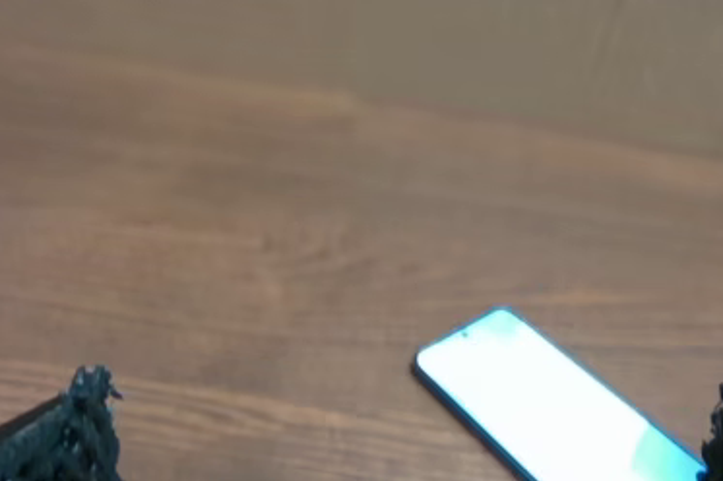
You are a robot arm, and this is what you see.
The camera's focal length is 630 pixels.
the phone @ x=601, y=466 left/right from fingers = 8 centimeters right
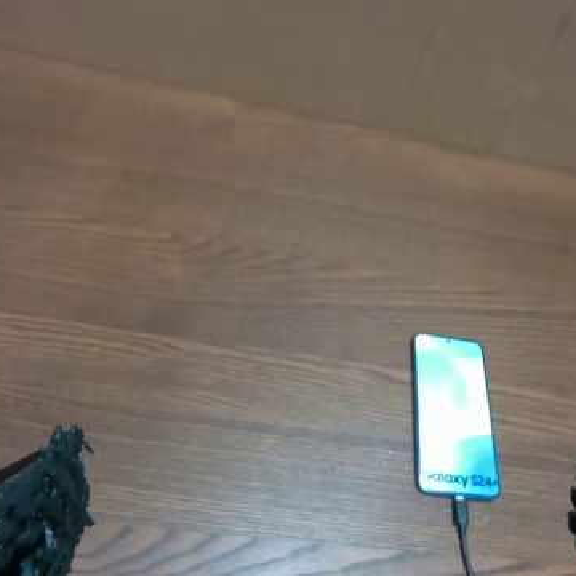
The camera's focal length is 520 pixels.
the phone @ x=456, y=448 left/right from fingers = 11 centimeters right
